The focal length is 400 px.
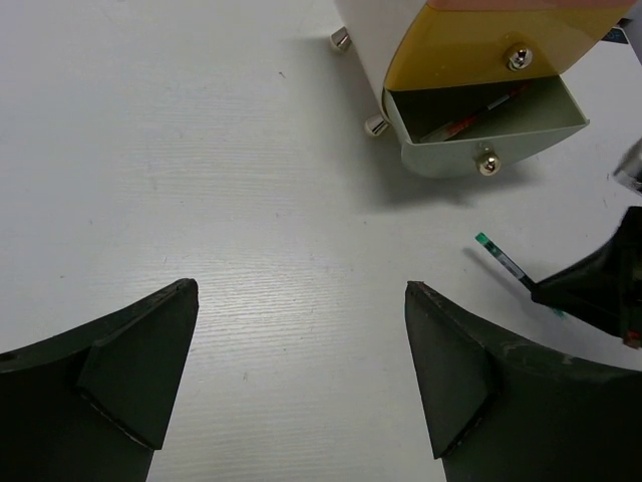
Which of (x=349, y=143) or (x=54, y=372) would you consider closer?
(x=54, y=372)

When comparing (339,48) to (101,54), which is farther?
(339,48)

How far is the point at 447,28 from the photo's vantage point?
0.291 metres

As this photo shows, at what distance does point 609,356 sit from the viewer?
1.345 feet

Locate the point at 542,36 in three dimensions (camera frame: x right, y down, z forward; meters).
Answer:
(0.196, -0.178, 0.333)

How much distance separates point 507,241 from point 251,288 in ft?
0.937

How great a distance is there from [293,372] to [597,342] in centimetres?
32.7

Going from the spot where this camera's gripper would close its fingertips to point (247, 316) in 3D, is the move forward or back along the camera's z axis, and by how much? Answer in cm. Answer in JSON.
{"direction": "forward", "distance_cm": 19.5}

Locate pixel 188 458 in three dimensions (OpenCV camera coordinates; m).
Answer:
(-0.095, 0.162, 0.297)

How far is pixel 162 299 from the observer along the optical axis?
0.389ft

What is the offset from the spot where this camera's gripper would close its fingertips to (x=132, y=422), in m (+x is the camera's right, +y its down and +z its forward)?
(-0.040, 0.028, -0.051)

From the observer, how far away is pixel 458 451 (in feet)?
0.307

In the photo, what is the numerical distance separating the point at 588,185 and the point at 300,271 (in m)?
0.395

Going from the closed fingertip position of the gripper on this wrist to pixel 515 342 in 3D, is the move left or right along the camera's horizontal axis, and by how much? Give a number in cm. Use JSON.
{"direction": "right", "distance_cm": 5.0}

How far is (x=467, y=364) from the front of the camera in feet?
0.285

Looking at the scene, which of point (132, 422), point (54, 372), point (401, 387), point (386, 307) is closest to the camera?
point (54, 372)

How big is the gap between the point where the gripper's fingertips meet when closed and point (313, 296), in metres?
0.217

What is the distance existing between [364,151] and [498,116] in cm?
15.4

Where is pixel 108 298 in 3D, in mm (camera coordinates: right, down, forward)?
(-170, 45, 325)

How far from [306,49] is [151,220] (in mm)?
279

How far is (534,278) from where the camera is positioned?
16.73 inches

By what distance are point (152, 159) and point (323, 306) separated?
0.708 ft

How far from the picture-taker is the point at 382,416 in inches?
13.35

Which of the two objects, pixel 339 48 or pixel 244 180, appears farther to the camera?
pixel 339 48

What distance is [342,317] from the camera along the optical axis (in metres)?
0.363

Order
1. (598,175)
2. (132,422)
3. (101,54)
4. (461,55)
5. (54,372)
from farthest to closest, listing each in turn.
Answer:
(598,175) → (101,54) → (461,55) → (132,422) → (54,372)

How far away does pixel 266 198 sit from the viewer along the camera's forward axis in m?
0.390
